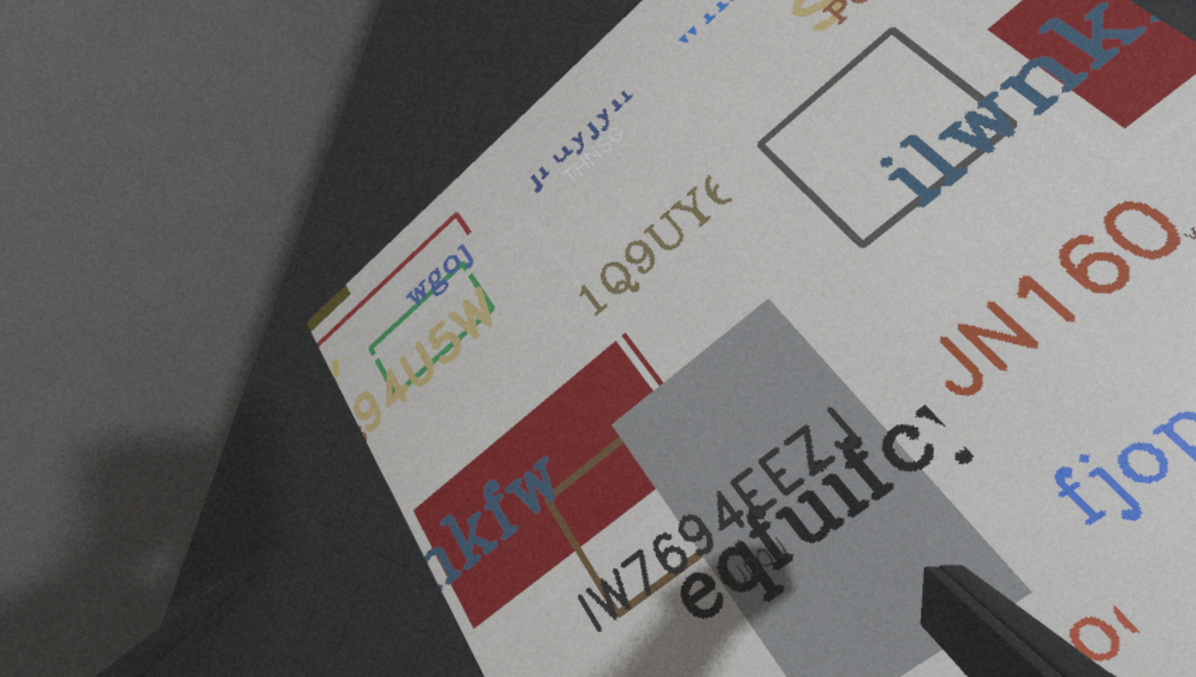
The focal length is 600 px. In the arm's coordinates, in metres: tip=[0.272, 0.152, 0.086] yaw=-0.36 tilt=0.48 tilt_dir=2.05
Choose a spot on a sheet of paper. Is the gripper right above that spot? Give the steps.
Sheet of paper: pixel (804, 343)
Spot straight below the gripper: (673, 553)
Offset right in the image ≈ 0.032 m
Offset up in the image ≈ 0.047 m
Image right, in the arm's axes = (cos(yaw), sin(yaw)) = (cos(-0.36), sin(-0.36)) = (0.936, -0.352)
Image up, in the arm's axes = (-sin(yaw), cos(yaw)) = (0.352, 0.936)
Move = offset right × image right + offset up × image up = 0.032 × (0.936, -0.352) + 0.047 × (0.352, 0.936) = (0.046, 0.033) m
New position = tip + move = (0.272, 0.152) + (0.046, 0.033) = (0.318, 0.185) m
Length of the move = √(0.046² + 0.033²) = 0.057 m
Lined up (within 0.02 m)? 0.057 ≥ 0.02, so no
